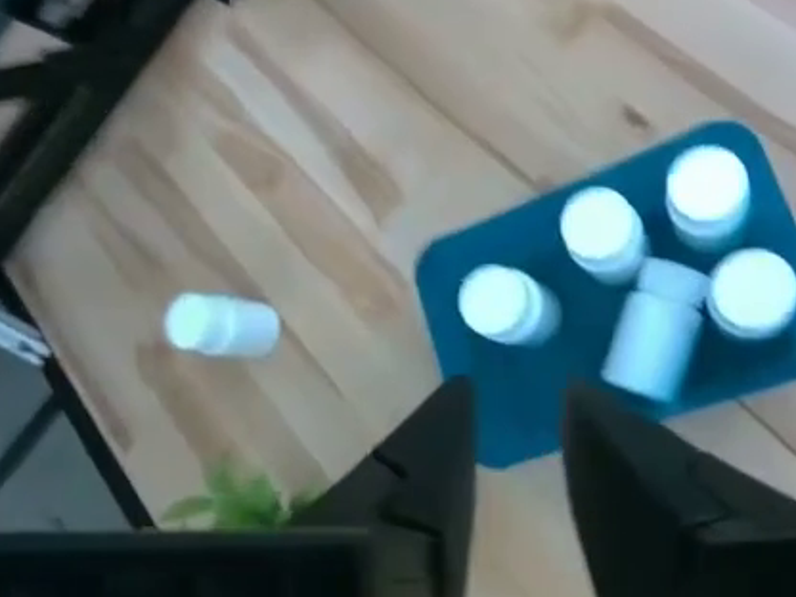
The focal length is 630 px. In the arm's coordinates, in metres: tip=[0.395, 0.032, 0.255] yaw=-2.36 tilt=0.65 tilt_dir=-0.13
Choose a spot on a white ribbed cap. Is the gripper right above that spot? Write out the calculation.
White ribbed cap: at (752, 293)
Going straight down, the gripper lands at: (689, 392)
Error right in the image ≈ 0.035 m
Error up in the image ≈ 0.044 m
Image right, in the arm's axes = (cos(yaw), sin(yaw)) = (cos(-2.36), sin(-2.36)) = (-0.710, -0.704)
Image up, in the arm's axes = (-sin(yaw), cos(yaw)) = (0.704, -0.710)
Move = error right × image right + error up × image up = 0.035 × (-0.710, -0.704) + 0.044 × (0.704, -0.710) = (0.006, -0.056) m
New position = tip + move = (0.395, 0.032) + (0.006, -0.056) = (0.401, -0.024) m
Distance to move = √(0.006² + (-0.056)²) = 0.056 m
Lined up (within 0.02 m)? 0.056 ≥ 0.02, so no
